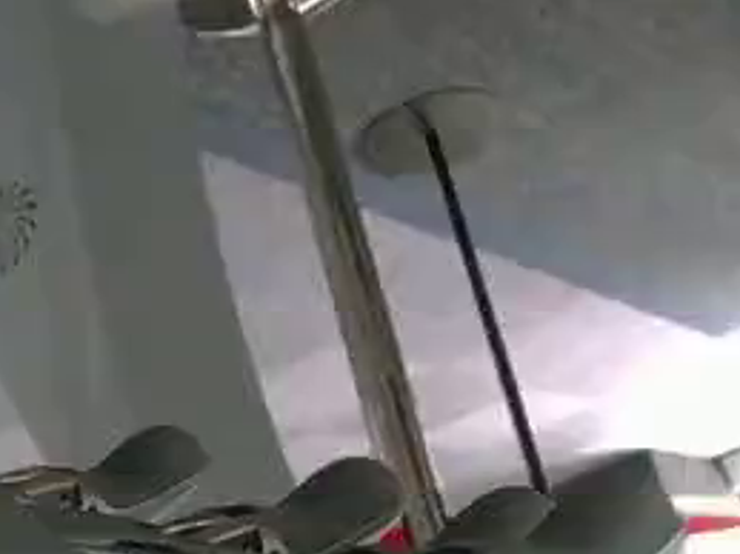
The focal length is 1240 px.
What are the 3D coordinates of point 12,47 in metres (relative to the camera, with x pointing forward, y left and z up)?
(1.262, 0.372, 0.240)

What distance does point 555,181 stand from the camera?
274.3cm

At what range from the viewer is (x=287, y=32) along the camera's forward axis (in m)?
1.668

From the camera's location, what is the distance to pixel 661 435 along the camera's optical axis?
207.80 inches

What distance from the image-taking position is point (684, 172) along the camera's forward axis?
2.884 m

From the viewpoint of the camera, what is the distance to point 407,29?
203.7cm

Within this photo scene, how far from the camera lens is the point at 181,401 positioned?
1.122 metres

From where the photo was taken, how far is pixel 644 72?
239.1cm

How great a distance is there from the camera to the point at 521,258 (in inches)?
122.31

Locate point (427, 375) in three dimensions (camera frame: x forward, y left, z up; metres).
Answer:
(3.666, -0.162, -0.286)

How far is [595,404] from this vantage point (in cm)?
458.7
